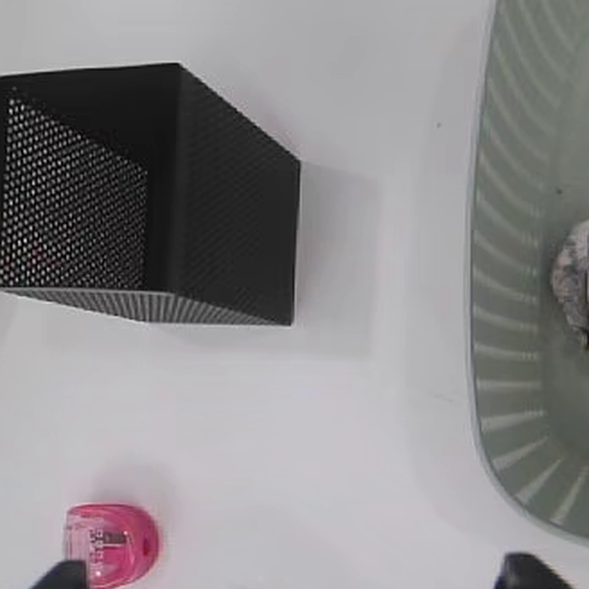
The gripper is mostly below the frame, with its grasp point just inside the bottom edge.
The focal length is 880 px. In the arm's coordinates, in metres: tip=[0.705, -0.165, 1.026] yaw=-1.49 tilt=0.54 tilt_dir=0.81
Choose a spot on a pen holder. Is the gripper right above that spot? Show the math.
Pen holder: at (144, 205)
Spot straight below the gripper: (502, 446)
Error right in the image ≈ -0.155 m
Error up in the image ≈ 0.102 m
Image right, in the arm's axes = (cos(yaw), sin(yaw)) = (cos(-1.49), sin(-1.49)) = (0.081, -0.997)
Image up, in the arm's axes = (-sin(yaw), cos(yaw)) = (0.997, 0.081)
Move = error right · image right + error up · image up = -0.155 · (0.081, -0.997) + 0.102 · (0.997, 0.081) = (0.089, 0.163) m
New position = tip + move = (0.705, -0.165) + (0.089, 0.163) = (0.794, -0.002) m
Length of the move = √(0.089² + 0.163²) = 0.186 m
Lined up (within 0.02 m)? 0.186 ≥ 0.02, so no
